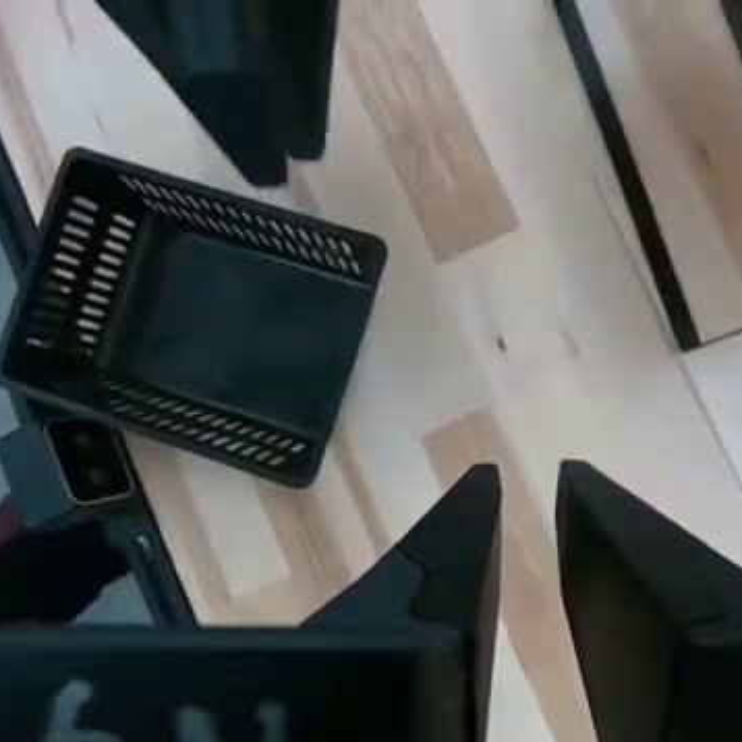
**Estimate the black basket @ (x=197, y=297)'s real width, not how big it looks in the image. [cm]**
15.9 centimeters

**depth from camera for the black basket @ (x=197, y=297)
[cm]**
35.6 centimeters

